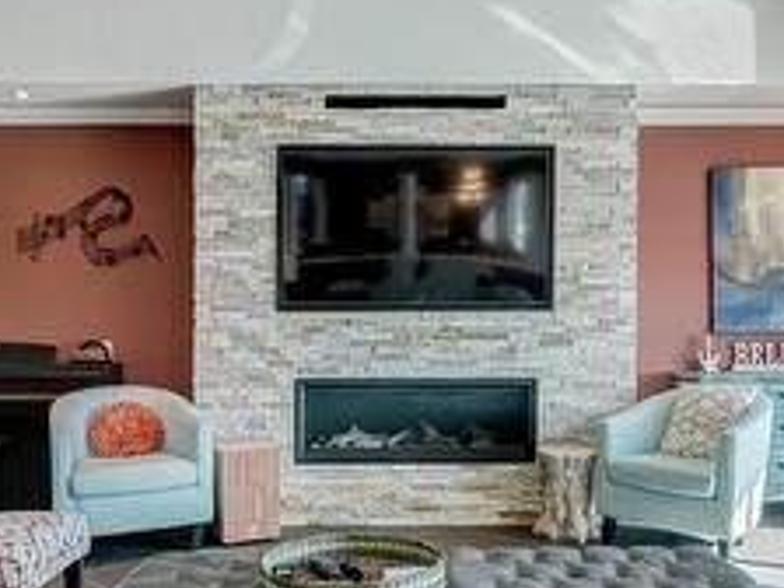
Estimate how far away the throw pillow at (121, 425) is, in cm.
459.0
